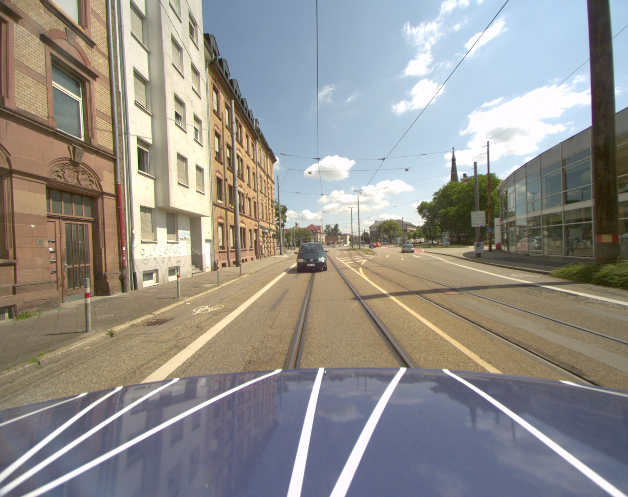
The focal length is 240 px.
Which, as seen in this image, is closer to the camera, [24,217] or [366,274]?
[24,217]

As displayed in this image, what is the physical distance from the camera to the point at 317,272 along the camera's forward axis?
1453 cm

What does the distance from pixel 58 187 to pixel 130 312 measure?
4.04m

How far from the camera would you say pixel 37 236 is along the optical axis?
6.40 meters

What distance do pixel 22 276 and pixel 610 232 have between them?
4920 centimetres

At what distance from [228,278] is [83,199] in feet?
22.4

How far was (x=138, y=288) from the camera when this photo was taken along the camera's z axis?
9.73 m

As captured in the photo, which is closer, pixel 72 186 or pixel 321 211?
pixel 72 186

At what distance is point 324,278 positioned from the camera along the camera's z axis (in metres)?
11.6

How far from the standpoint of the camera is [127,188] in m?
9.25

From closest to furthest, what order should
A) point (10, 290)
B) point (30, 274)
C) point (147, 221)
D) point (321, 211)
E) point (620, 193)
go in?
point (10, 290)
point (30, 274)
point (147, 221)
point (620, 193)
point (321, 211)

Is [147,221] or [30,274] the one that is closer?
[30,274]

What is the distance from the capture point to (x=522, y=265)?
42.6ft

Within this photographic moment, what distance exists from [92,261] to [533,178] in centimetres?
2655

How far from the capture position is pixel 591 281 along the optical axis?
7366mm

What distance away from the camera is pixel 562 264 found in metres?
12.2

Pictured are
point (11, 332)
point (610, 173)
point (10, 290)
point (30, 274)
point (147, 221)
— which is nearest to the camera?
point (11, 332)

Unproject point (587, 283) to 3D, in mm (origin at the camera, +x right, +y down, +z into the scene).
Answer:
(8814, 1137, 7481)

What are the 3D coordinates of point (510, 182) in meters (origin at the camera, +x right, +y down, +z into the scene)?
(17.98, -6.03, 21.44)

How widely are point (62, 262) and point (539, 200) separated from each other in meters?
26.9

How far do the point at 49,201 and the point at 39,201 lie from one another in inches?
24.7

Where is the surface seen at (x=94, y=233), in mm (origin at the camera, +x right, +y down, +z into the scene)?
(-7184, -491, 8177)

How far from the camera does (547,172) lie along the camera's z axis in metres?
16.7
